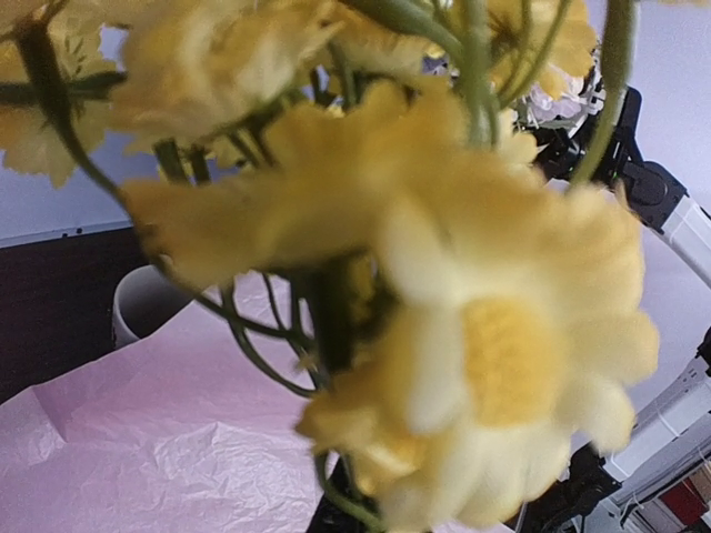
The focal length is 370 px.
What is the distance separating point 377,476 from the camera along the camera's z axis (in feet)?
0.179

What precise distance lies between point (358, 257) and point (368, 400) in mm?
21

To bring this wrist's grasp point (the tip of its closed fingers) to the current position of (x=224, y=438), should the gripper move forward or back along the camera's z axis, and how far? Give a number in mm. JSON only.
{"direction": "forward", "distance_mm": 218}

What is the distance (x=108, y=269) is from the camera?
0.405 metres

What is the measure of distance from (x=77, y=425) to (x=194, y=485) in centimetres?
11.9

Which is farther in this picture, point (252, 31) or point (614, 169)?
point (614, 169)

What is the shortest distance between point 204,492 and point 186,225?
12.67 inches

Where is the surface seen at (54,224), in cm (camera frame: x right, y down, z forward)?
(-43.0, -7.3, 39.3)

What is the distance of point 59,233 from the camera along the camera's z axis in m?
0.398

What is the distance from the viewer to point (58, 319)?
31.2 cm

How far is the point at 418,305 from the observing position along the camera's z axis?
0.050 meters

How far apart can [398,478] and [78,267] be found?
490 millimetres

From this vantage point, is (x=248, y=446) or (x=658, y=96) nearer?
(x=248, y=446)

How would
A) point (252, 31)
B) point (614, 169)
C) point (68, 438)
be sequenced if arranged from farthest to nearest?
point (614, 169) → point (68, 438) → point (252, 31)

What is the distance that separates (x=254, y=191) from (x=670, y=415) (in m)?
0.528

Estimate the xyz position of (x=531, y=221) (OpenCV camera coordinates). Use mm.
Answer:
(23, -8, 48)

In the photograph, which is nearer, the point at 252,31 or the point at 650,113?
the point at 252,31

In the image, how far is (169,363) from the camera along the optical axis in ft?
0.763

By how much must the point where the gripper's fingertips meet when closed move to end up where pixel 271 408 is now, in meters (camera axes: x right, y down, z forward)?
(-0.084, 0.064, 0.221)

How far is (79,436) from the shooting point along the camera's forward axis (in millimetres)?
240

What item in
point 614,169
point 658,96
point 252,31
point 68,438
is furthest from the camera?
point 658,96

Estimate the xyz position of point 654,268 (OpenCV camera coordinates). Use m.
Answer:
(0.494, -0.016, 0.504)

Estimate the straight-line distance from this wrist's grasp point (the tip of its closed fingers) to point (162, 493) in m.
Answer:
0.276

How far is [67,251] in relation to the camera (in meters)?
0.380

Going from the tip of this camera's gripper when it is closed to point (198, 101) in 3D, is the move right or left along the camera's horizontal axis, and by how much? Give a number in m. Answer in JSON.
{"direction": "left", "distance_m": 0.026}

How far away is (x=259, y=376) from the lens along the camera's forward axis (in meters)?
0.283

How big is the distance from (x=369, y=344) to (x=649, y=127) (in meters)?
0.663
